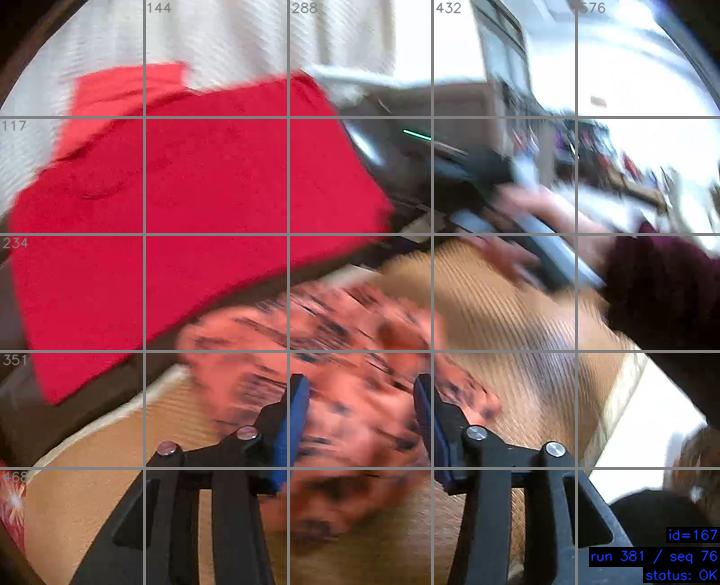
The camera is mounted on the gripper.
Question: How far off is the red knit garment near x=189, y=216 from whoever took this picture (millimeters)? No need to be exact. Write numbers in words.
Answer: Four hundred twenty-three millimetres.

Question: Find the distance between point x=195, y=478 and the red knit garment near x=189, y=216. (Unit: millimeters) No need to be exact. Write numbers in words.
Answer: Four hundred ninety-seven millimetres.

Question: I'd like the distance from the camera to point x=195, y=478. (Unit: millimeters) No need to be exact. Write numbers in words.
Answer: Sixty-two millimetres.

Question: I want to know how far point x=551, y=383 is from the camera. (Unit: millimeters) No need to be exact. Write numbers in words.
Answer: Two hundred fifty-five millimetres.

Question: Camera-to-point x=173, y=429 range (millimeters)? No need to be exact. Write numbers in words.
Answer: Two hundred sixty-six millimetres.

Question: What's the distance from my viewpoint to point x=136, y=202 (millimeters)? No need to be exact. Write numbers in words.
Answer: Three hundred seventy-four millimetres.

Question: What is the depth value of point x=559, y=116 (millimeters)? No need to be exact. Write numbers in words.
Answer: Eight hundred sixty millimetres.

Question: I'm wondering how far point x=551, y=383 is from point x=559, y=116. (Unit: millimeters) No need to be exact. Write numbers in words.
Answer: One thousand four hundred fifty-seven millimetres.

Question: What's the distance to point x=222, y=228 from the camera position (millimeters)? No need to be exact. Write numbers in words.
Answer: Four hundred fifty-two millimetres.

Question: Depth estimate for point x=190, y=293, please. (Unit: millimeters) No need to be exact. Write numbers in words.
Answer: Four hundred twenty millimetres.

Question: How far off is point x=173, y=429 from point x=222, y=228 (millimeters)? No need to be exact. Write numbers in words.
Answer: Three hundred fifty-two millimetres.

